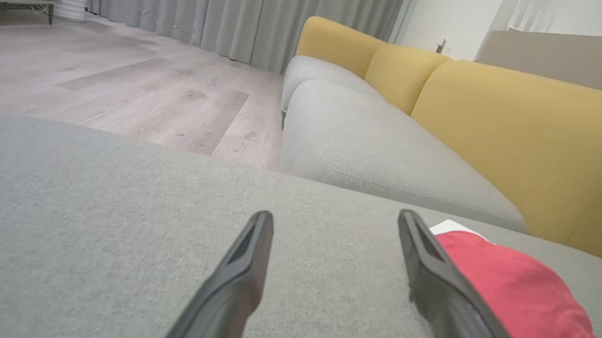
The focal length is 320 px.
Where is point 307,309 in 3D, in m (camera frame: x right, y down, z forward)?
(0.005, 0.099, 0.216)

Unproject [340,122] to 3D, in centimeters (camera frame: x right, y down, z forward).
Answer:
(10.8, -12.5, 86.1)

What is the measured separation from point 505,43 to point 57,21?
3044 millimetres

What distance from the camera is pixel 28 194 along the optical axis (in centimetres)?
25.7

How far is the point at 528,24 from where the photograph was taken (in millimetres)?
1647

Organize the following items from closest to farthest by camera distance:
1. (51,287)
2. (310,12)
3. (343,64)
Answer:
(51,287) → (343,64) → (310,12)

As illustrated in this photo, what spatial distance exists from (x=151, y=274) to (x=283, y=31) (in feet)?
11.82

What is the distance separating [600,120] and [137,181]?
0.91 metres

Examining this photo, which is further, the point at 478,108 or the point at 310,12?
the point at 310,12

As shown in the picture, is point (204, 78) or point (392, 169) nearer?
point (392, 169)

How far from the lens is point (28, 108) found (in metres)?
1.20

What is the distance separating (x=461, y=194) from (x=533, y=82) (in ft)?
1.83

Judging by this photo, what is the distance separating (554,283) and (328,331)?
19.6 cm

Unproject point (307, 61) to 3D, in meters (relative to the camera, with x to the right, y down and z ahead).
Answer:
(0.053, -0.747, 2.285)

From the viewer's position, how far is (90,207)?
25.9cm

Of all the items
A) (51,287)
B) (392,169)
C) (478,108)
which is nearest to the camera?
(51,287)

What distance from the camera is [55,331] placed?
165 millimetres

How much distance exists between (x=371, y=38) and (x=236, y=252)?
2.96 meters

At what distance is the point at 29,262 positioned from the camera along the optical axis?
19.9cm

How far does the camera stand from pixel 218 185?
347 mm

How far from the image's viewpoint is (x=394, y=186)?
2.068ft

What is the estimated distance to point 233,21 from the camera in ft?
11.21

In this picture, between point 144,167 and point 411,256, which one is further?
point 144,167
